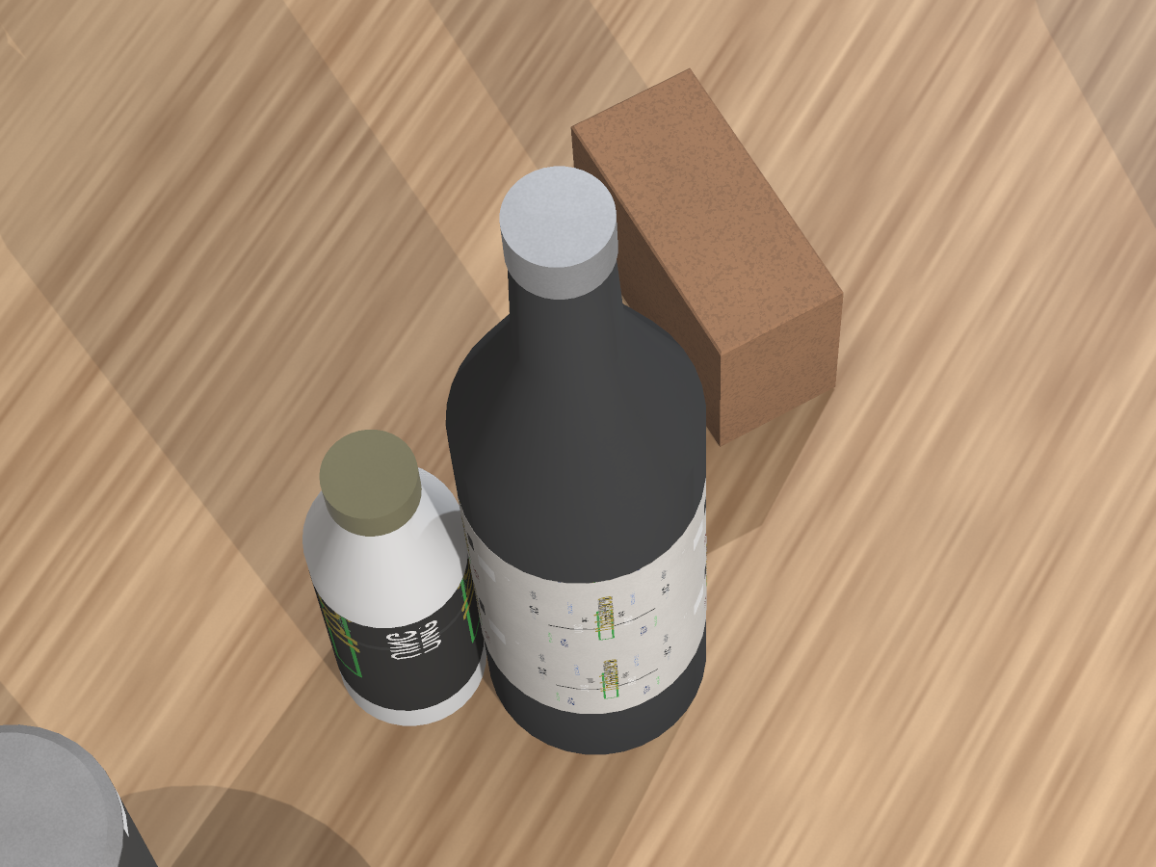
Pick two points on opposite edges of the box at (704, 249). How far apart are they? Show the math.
Actual span: about 12.6 cm
Edges: (612, 106), (802, 402)
Span in pixels = sqrt((802 - 612)^2 + (402 - 106)^2) = 352 px
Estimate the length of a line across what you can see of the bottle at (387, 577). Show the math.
Actual span: about 4.9 cm
Edges: (315, 591), (469, 563)
Span in pixels = sqrt((469 - 315)^2 + (591 - 563)^2) = 157 px
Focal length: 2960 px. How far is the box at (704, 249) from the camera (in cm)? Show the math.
Depth = focal length * actual span / span in pixels = 2960 * 12.6 / 352 = 106.0 cm
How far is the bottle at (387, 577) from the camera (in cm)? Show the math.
Depth = focal length * actual span / span in pixels = 2960 * 4.9 / 157 = 92.4 cm
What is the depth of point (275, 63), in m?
1.14
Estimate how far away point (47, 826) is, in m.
0.89
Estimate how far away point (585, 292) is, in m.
0.77
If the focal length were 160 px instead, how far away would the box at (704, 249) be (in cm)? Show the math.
Depth = focal length * actual span / span in pixels = 160 * 12.6 / 352 = 5.7 cm
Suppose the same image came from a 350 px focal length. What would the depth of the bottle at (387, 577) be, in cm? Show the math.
Depth = focal length * actual span / span in pixels = 350 * 4.9 / 157 = 10.9 cm
